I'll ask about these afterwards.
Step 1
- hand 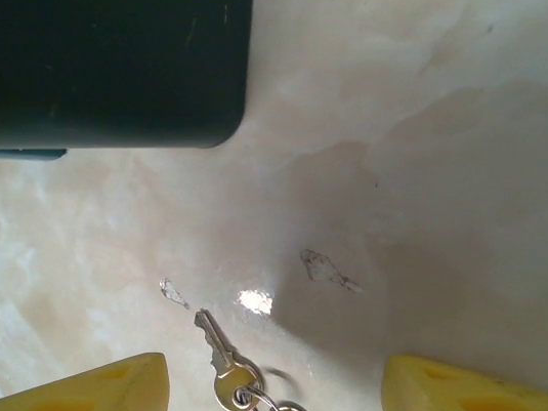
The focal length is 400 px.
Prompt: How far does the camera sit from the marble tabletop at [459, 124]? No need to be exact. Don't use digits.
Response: Eight centimetres.

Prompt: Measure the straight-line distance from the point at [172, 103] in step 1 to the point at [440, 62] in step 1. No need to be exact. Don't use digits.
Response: Five centimetres.

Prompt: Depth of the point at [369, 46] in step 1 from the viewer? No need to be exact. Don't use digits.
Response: Eight centimetres.

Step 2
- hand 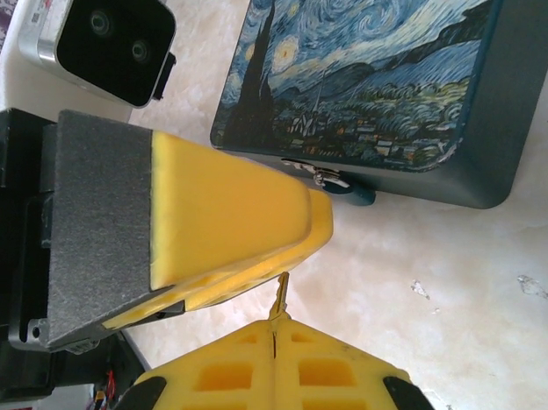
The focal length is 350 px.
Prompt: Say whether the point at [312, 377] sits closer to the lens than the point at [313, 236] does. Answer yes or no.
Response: Yes.

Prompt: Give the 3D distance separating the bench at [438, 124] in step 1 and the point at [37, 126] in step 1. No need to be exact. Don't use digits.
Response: Seven centimetres.

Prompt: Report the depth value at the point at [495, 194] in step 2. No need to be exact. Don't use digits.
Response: Sixteen centimetres.

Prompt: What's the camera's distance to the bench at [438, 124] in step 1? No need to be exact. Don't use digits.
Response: Eight centimetres.

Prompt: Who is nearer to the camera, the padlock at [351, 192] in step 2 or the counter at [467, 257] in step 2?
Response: The counter.

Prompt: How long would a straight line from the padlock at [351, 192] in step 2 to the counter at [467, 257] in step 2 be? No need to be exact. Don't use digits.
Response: Seven centimetres.

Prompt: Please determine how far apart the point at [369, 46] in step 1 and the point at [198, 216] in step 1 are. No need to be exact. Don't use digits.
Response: Six centimetres.

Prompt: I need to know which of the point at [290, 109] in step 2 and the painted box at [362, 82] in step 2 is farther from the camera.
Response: The point at [290, 109] in step 2.

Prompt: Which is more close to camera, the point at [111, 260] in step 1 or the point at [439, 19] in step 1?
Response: The point at [439, 19] in step 1.

